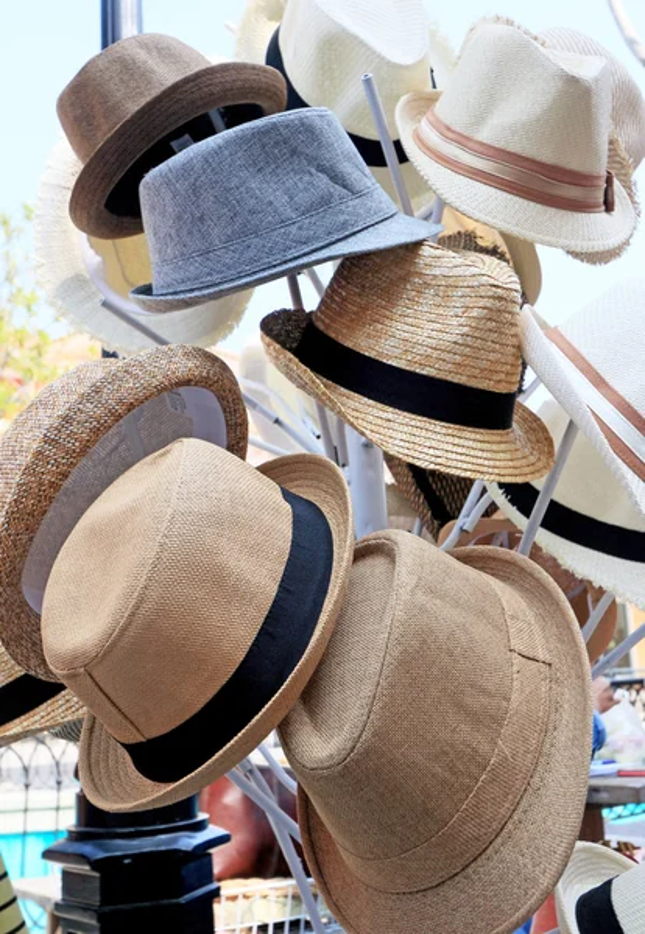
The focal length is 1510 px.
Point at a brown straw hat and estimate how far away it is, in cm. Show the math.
Location: (195, 614)
Endpoints: (95, 804), (279, 458)
Size in the image = √((279 - 95)² + (804 - 458)²) = 392 px
True size ≈ 27.5 cm
Distance = focal length · true size / size in the image = 1510 · 27.5 / 392 = 105.9 cm
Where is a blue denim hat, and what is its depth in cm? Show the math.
Location: (262, 210)
Endpoints: (150, 238), (371, 179)
Size in the image = √((371 - 150)² + (238 - 179)²) = 229 px
True size ≈ 17.6 cm
Distance = focal length · true size / size in the image = 1510 · 17.6 / 229 = 116.1 cm
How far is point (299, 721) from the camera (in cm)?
111.0
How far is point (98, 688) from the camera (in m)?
1.04
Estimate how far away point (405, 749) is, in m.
1.08
